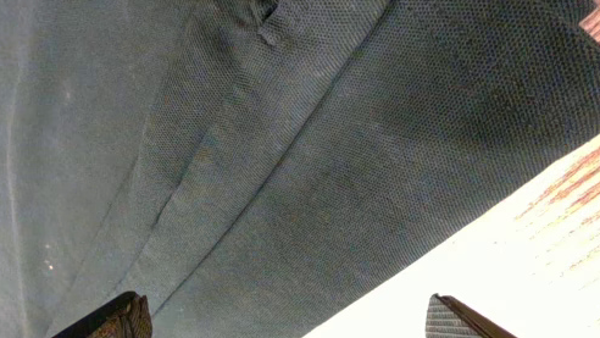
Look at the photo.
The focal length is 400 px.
Judging by eye, the point at (476,66) is 4 in from the camera.
In this image, the depth of the point at (423,45) is roughly 4 in.
Measured point to point, the point at (495,48) and the point at (529,288) are 3 in apart.
